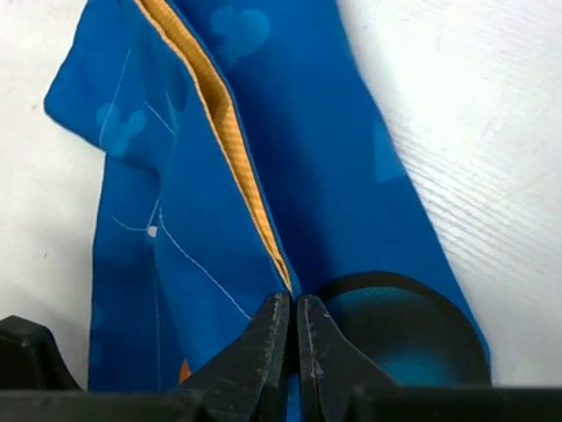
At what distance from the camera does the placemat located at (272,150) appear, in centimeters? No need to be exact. Roughly 27 centimeters.
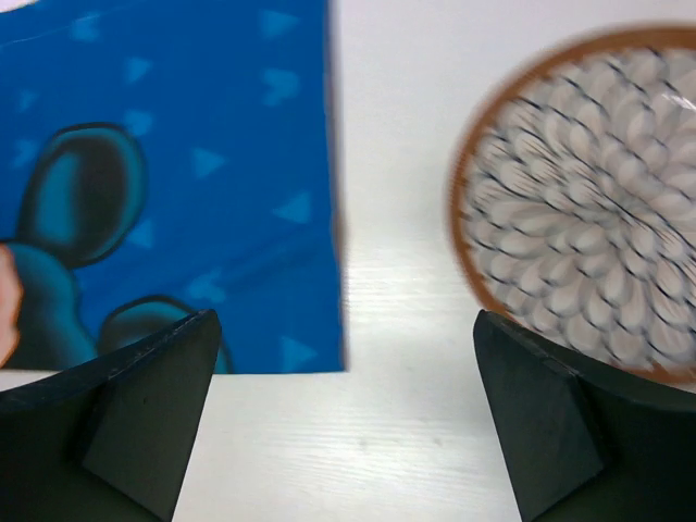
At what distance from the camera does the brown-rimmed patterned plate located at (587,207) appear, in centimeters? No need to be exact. Roughly 27 centimeters.
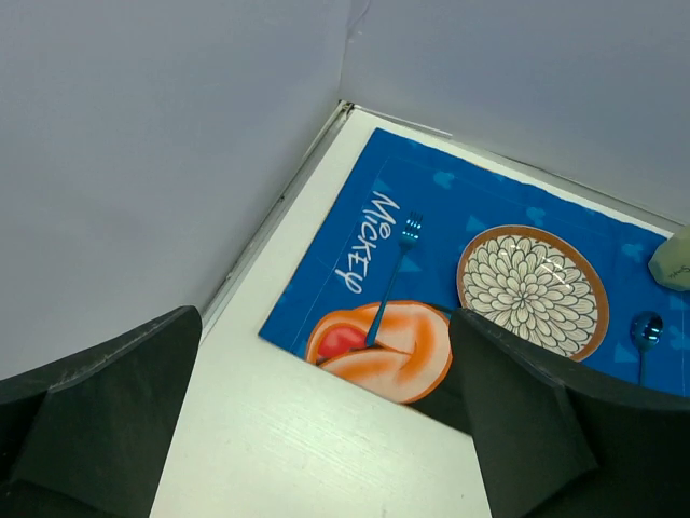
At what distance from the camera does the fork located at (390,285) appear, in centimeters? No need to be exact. Roughly 57 centimeters.
